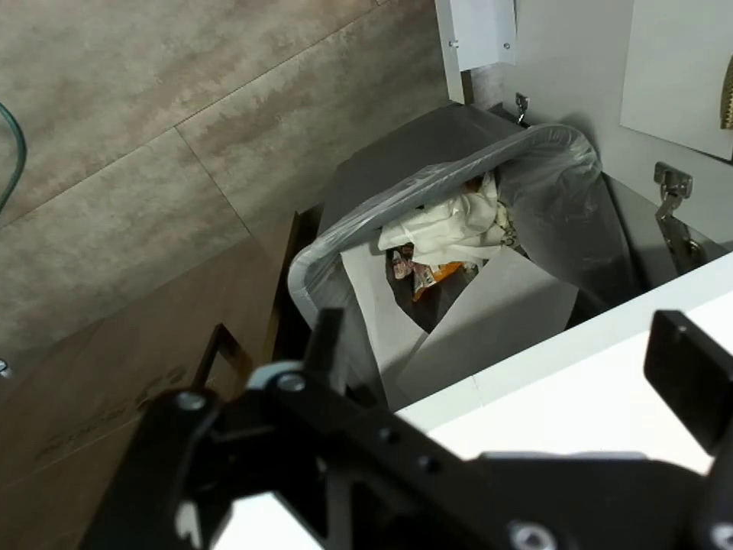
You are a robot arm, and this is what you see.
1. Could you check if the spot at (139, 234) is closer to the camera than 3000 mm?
Yep
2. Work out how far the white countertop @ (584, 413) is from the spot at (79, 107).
1071 mm
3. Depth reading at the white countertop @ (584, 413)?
384 mm
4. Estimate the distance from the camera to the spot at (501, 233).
830 mm
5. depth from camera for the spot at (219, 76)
1068 mm
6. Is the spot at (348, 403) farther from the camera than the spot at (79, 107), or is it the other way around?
The spot at (79, 107)
